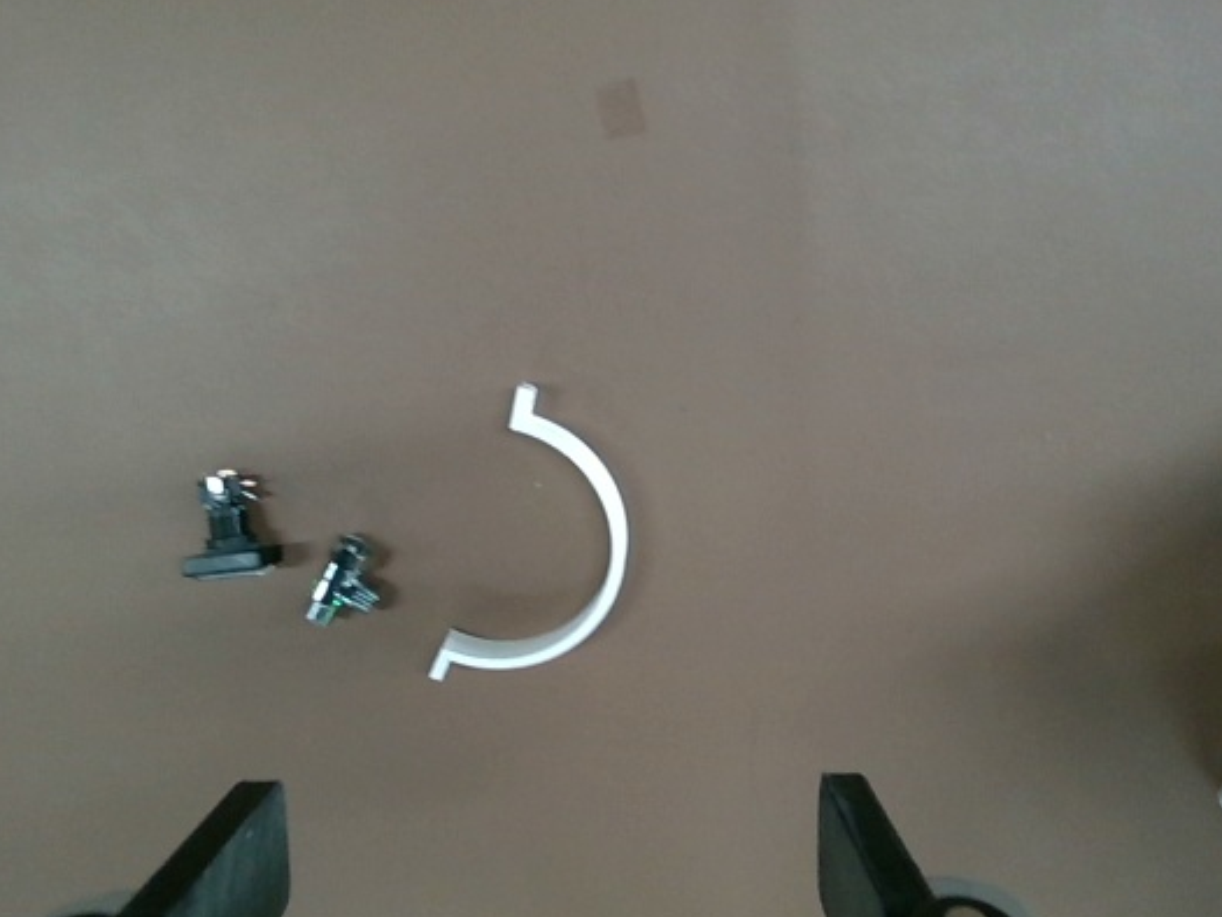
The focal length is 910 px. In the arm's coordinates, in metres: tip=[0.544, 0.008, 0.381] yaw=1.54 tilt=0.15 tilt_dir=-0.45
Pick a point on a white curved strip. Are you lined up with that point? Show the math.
White curved strip: pixel (464, 650)
Going straight down, the gripper lands at: (635, 418)
Error right in the picture ~ -0.108 m
Error up in the picture ~ -0.143 m
Picture right, in the arm's axes = (cos(yaw), sin(yaw)) = (cos(1.54), sin(1.54)) = (0.031, 1.000)
Picture up, in the arm's axes = (-sin(yaw), cos(yaw)) = (-1.000, 0.031)
Move = error right * picture right + error up * picture up = -0.108 * (0.031, 1.000) + (-0.143) * (-1.000, 0.031) = (0.140, -0.112) m
Goal = tip + move = (0.544, 0.008) + (0.140, -0.112) = (0.684, -0.104) m
Distance to move = sqrt(0.140**2 + (-0.112)**2) = 0.179 m
Lined up (within 0.02 m)? 0.179 >= 0.02, so no
